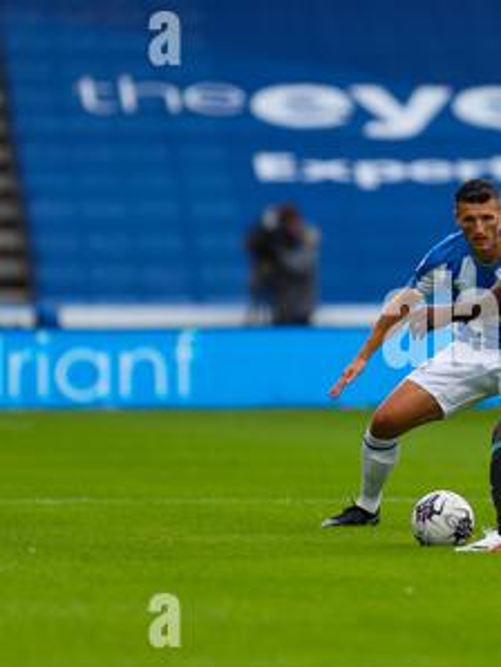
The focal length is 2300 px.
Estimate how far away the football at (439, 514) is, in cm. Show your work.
Edge pixels: (411, 518), (475, 518)
Real size ≈ 32.3 cm
Size in the image = 475 - 411 = 64 px
Distance from the camera = focal length * real size / size in the image = 2300 * 32.3 / 64 = 1160.8 cm
